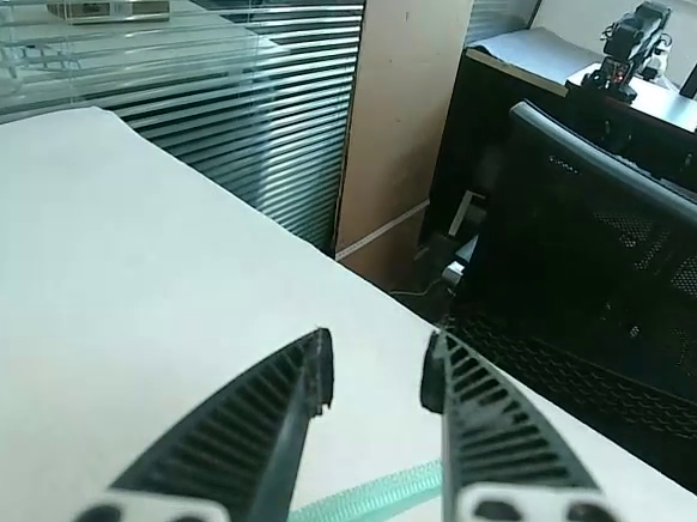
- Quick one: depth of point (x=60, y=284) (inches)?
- 17.8 inches
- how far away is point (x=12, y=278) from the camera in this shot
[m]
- 0.448 meters
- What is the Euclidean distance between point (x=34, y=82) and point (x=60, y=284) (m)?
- 0.312 meters
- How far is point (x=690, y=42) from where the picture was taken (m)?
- 1.436 meters
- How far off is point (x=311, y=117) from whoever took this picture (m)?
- 1.061 meters
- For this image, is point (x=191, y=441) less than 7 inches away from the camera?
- yes
